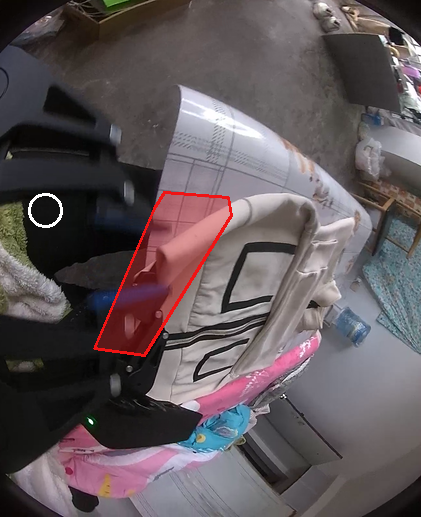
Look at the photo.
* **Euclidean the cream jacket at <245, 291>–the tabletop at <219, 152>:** 8.2 inches.
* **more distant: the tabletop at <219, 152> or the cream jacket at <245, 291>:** The cream jacket.
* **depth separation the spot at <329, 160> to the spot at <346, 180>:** 7.7 inches.
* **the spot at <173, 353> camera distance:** 11.6 inches.
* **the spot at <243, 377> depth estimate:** 23.3 inches.
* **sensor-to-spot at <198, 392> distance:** 16.4 inches.
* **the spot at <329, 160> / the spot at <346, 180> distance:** 13.4 inches.
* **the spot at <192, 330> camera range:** 11.1 inches.
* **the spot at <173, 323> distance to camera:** 10.2 inches.
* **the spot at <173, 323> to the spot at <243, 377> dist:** 19.0 inches.
